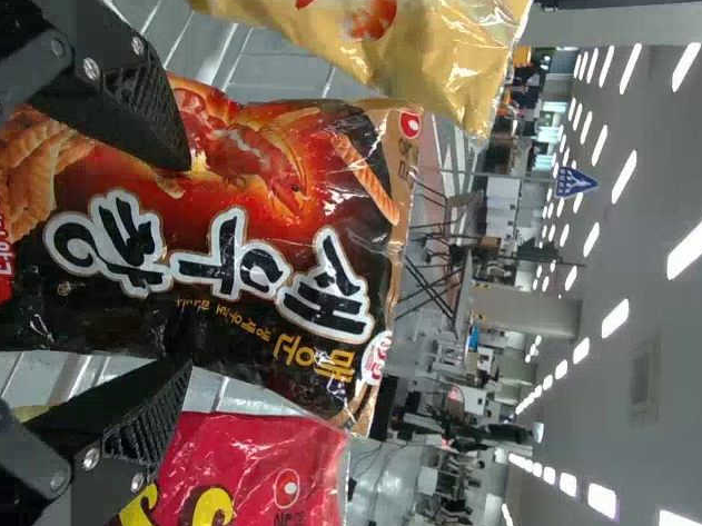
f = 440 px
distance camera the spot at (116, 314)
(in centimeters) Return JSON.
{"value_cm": 17.8}
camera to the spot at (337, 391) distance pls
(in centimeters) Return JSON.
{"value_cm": 19.0}
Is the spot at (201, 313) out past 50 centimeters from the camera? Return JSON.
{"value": false}
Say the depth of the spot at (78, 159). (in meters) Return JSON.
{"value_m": 0.169}
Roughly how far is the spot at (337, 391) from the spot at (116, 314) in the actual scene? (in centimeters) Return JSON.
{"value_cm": 9.7}
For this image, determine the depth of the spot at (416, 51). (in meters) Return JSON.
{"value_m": 0.228}
